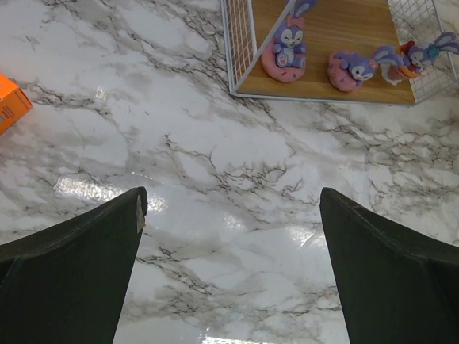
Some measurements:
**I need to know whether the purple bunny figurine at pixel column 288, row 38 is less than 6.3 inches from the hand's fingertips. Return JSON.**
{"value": false}

